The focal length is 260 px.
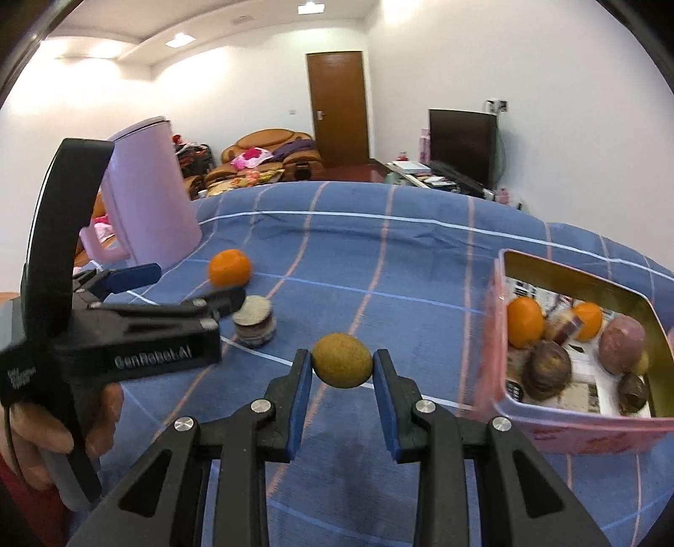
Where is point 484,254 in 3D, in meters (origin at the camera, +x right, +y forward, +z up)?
(0.141, 0.224, 0.035)

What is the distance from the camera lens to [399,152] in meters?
2.762

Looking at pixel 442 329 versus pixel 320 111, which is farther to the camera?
pixel 320 111

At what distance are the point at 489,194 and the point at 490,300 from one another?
1269 millimetres

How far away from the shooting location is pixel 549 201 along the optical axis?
0.893 meters

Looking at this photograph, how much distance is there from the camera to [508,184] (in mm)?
1165

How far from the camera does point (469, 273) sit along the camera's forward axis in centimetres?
22.8

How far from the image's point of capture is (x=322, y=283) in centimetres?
24.7

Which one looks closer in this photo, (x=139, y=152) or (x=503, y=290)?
(x=503, y=290)

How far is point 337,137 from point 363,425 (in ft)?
14.161

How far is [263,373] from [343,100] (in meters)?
4.340

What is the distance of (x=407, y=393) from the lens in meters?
0.085

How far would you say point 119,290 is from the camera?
0.487 ft

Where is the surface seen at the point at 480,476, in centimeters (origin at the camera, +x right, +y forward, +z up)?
(4.2, 5.4, -5.6)

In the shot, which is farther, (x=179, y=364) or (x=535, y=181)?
(x=535, y=181)

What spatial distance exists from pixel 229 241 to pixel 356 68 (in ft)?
14.198

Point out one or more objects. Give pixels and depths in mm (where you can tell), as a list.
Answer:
- pink tin (560,425)
- small brown-yellow round fruit (342,365): 108 mm

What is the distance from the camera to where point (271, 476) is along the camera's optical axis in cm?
11.3
